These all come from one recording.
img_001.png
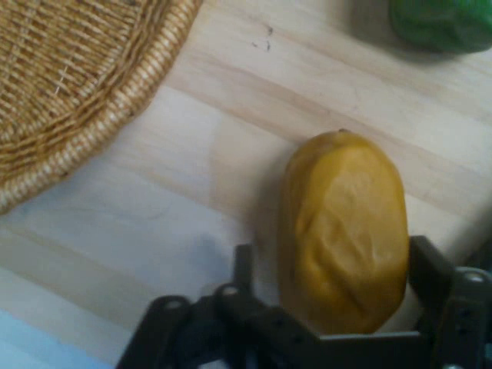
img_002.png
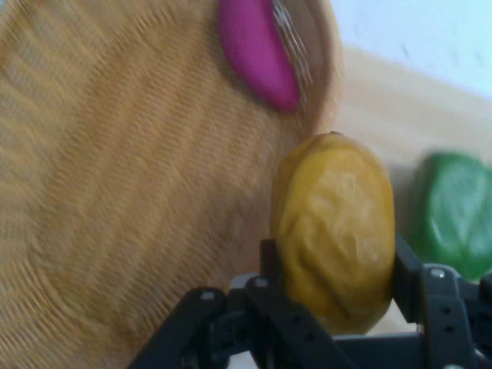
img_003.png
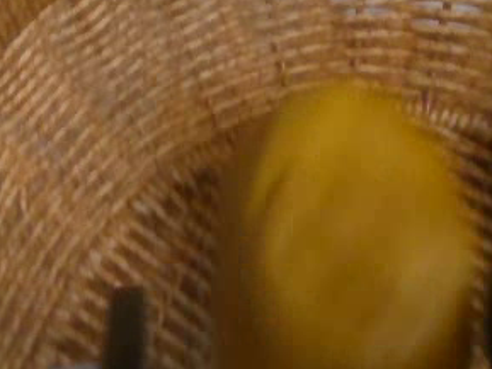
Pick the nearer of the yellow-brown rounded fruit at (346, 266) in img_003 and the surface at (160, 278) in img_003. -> the yellow-brown rounded fruit at (346, 266) in img_003
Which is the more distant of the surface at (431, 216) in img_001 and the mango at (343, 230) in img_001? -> the surface at (431, 216) in img_001
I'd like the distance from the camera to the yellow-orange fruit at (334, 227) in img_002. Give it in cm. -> 15.3 centimetres
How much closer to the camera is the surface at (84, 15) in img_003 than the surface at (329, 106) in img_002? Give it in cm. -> 4.7 centimetres
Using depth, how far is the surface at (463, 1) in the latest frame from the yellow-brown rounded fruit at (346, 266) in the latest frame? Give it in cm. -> 10.5 centimetres
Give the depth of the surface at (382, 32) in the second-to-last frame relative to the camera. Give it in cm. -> 38.4 centimetres
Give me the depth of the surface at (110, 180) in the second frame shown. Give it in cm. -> 38.3 centimetres
